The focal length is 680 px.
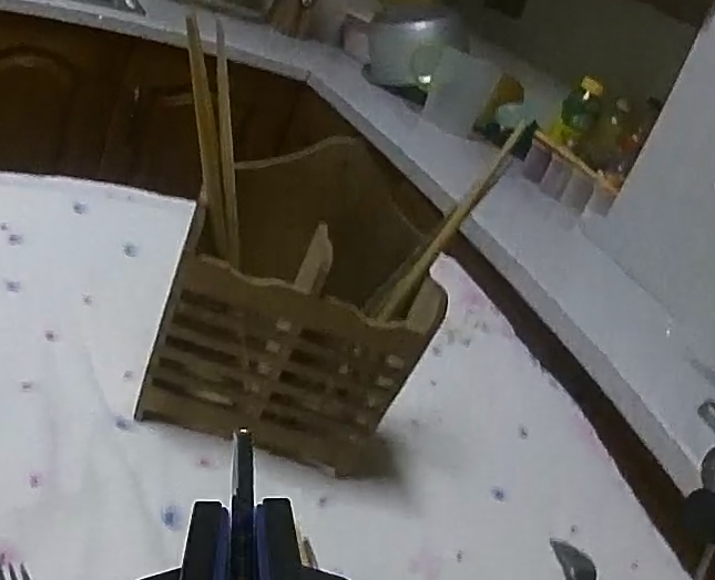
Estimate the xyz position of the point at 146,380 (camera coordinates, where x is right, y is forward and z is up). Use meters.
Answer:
(-0.121, 0.378, -0.052)

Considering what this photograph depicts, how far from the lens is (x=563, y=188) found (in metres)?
1.205

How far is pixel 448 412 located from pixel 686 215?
0.636 meters

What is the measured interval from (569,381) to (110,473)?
530mm

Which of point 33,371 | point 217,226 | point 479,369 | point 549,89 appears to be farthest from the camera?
point 549,89

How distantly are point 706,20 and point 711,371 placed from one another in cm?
55.3

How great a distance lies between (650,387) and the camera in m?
0.664

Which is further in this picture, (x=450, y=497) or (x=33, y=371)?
(x=450, y=497)

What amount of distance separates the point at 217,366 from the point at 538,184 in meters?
1.014

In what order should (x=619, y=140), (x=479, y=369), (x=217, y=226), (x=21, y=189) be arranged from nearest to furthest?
(x=217, y=226)
(x=21, y=189)
(x=479, y=369)
(x=619, y=140)

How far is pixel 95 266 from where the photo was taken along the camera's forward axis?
0.498 m

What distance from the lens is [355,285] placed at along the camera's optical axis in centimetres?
42.7

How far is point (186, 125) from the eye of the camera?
1.328 meters

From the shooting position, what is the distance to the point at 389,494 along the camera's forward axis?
0.432 meters

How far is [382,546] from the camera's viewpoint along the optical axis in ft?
1.276

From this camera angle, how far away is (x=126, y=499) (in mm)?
331

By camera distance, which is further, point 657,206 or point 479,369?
point 657,206

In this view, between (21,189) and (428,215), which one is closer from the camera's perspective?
(21,189)

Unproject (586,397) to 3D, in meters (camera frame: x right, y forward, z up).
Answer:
(0.246, 0.692, -0.109)

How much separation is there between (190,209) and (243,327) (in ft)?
0.990

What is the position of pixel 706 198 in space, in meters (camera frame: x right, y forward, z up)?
(0.530, 0.930, 0.143)

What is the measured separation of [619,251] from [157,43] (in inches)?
35.66

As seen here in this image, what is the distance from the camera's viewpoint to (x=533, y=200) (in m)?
1.138
